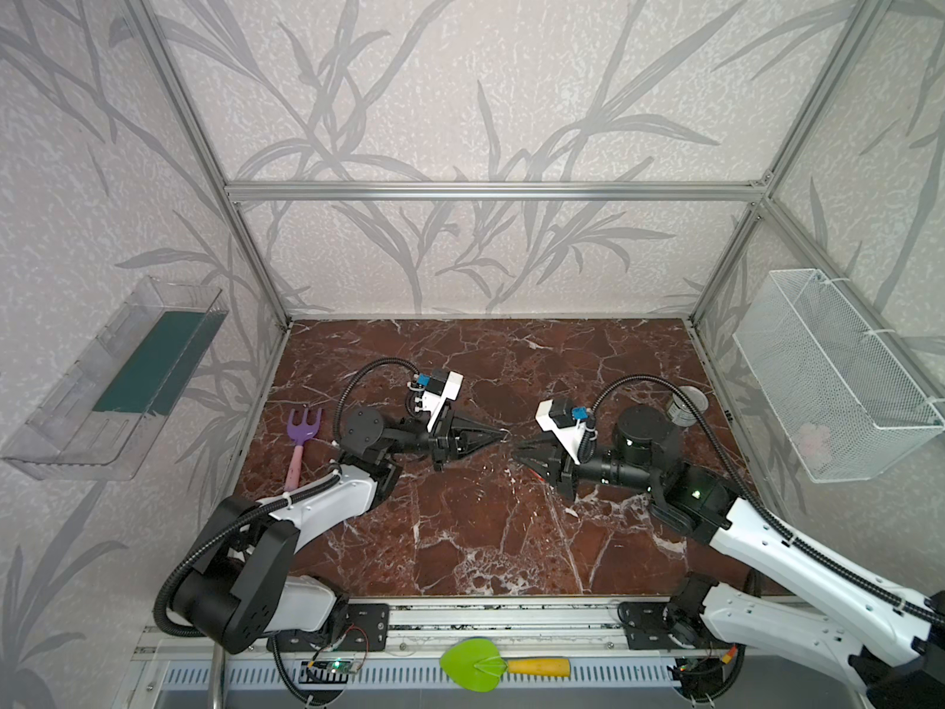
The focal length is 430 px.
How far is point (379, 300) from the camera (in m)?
1.238
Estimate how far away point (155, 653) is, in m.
0.732
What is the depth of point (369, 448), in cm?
60.2
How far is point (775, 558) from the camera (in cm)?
46.7
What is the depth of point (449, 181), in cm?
97.2
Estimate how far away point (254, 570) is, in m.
0.431
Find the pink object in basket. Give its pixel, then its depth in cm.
(812, 439), 75.2 cm
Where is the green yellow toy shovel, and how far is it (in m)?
(477, 664), 0.701 m
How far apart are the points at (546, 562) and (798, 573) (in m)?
0.455
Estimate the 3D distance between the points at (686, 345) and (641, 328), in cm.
12.3
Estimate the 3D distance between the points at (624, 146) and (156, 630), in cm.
106.6
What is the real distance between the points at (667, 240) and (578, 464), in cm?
76.6
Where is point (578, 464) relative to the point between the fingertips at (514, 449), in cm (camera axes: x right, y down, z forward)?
8.0, 0.3, -7.6
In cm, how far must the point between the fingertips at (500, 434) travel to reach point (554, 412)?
12.4
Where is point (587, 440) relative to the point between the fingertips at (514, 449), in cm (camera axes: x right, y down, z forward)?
8.7, -3.3, -9.6
